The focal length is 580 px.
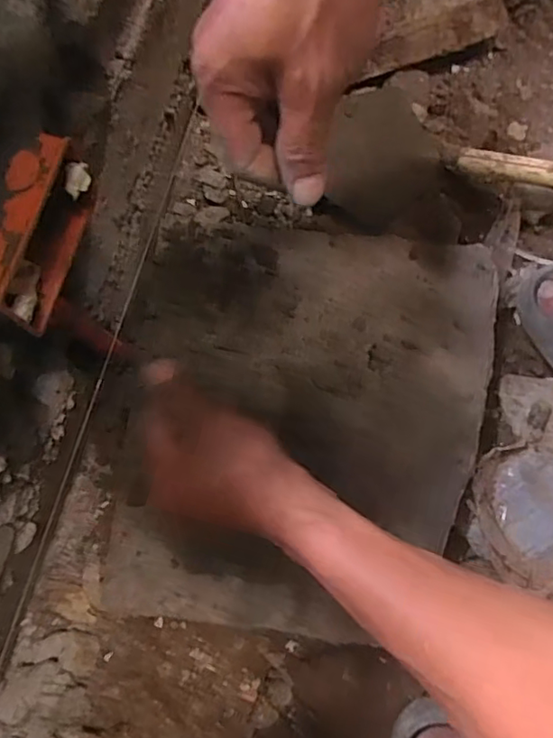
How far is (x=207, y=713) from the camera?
53.7cm

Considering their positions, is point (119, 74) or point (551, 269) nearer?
point (119, 74)

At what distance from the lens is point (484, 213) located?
2.201ft

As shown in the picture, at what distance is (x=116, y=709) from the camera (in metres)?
0.517

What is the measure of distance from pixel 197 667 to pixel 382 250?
452mm

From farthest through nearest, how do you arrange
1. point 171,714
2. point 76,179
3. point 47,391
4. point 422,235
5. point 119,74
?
1. point 422,235
2. point 171,714
3. point 47,391
4. point 119,74
5. point 76,179

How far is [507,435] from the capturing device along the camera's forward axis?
1.981 feet

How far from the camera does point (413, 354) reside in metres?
0.585

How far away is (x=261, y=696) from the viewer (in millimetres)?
547

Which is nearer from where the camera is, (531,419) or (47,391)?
(47,391)

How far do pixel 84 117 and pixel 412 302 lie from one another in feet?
1.151

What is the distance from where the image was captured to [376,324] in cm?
59.0

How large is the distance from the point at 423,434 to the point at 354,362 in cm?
9.7

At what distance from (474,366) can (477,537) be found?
6.65 inches

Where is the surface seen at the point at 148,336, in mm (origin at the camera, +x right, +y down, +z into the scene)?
(-128, -32, 575)

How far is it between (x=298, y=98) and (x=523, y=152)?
0.530 meters

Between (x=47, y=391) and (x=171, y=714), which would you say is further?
(x=171, y=714)

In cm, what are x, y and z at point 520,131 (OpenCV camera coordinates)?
(28.4, -27.6, 69.3)

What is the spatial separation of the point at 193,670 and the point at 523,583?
32.1 centimetres

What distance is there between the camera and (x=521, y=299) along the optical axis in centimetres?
62.1

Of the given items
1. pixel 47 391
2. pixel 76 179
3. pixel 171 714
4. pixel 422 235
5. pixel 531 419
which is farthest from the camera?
pixel 422 235

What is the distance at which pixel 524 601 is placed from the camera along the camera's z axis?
29.2 cm

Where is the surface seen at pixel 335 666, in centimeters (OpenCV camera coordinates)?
(5.7, 28.9, 56.0)
